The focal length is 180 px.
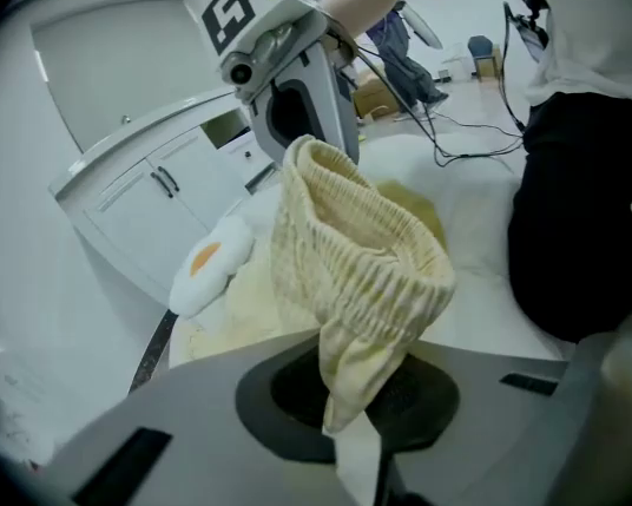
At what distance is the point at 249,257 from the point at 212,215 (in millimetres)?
424

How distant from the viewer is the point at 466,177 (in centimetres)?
22.9

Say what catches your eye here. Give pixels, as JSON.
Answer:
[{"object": "ribbed waistband", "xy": [357, 278]}]

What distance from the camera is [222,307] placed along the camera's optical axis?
14.69 inches

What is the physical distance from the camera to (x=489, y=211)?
0.173 metres

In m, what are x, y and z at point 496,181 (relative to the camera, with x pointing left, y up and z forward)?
(-0.289, 0.113, 0.188)

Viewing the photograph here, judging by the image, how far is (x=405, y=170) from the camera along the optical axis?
33.3cm

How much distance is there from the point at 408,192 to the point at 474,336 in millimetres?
256

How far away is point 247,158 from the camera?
86.1 cm

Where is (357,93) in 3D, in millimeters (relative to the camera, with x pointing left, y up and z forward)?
(-459, 1937, 1649)

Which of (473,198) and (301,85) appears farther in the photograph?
(473,198)

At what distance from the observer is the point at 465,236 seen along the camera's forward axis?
0.183m

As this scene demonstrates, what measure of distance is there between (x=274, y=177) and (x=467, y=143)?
3.249 feet

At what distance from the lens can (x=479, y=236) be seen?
0.554ft

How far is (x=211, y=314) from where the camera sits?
0.367 m

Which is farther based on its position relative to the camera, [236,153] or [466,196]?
[236,153]

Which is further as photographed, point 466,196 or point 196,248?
point 196,248

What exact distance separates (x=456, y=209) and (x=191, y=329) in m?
0.566
